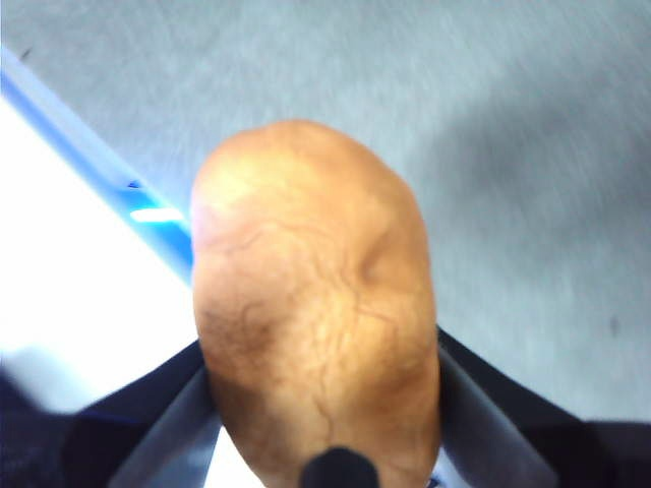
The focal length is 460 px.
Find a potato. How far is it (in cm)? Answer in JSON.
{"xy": [314, 324], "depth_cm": 8.2}
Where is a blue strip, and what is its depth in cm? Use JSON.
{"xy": [123, 173], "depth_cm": 26.2}
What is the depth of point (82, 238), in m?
0.272
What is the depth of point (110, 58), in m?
0.250
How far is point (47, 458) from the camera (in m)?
0.052
